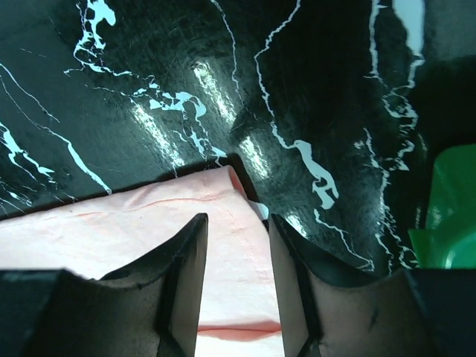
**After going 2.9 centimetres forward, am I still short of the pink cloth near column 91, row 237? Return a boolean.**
true

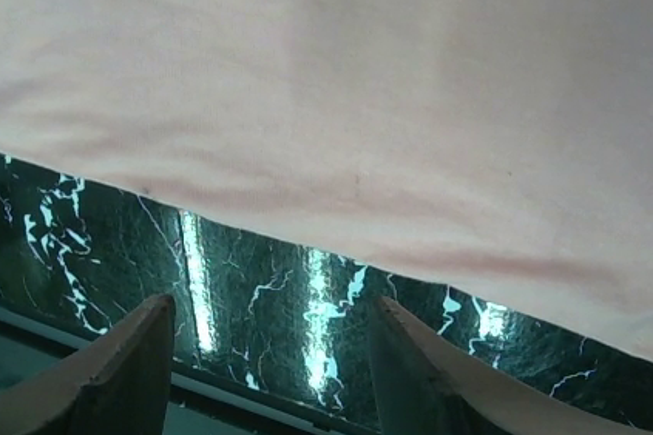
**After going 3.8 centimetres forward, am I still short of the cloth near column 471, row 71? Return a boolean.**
true

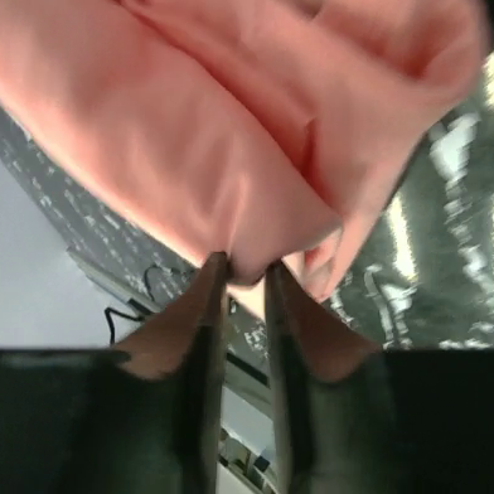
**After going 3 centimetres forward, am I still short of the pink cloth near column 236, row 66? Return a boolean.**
true

